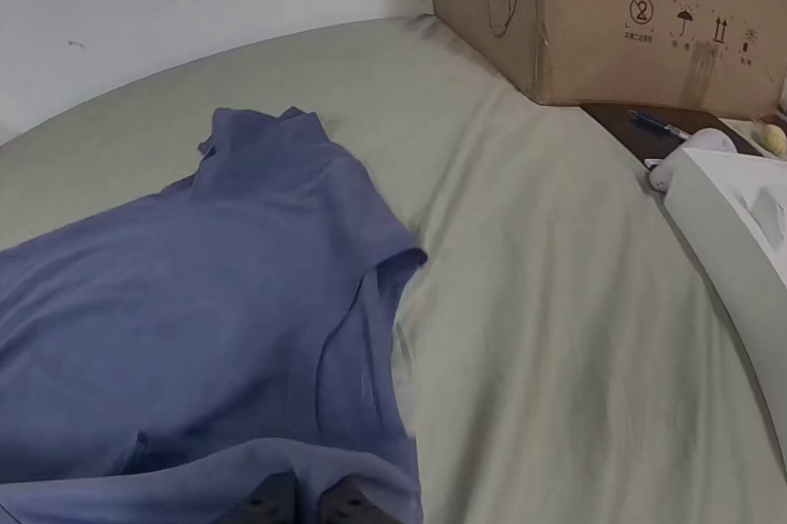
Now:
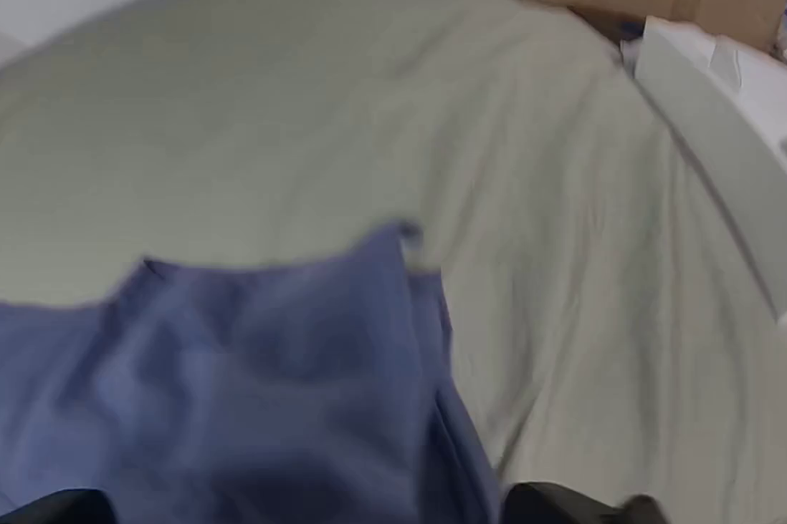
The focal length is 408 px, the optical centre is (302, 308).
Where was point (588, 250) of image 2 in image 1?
[627, 487]
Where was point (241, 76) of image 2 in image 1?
[247, 233]
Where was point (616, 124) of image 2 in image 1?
[655, 290]
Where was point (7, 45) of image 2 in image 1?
out of view
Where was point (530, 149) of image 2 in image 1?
[574, 355]
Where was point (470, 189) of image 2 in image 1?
[515, 426]
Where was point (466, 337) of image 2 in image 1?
out of view
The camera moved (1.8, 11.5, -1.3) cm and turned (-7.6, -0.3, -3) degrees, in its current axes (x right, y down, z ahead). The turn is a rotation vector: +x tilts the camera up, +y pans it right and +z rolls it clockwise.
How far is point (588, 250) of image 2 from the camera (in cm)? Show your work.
Match in image 1: (627, 487)
Lens distortion: too large to triangulate
Estimated depth ≈ 18.4 cm
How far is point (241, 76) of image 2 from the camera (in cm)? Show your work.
Match in image 1: (247, 233)
Lens distortion: too large to triangulate
Estimated depth ≈ 36.2 cm
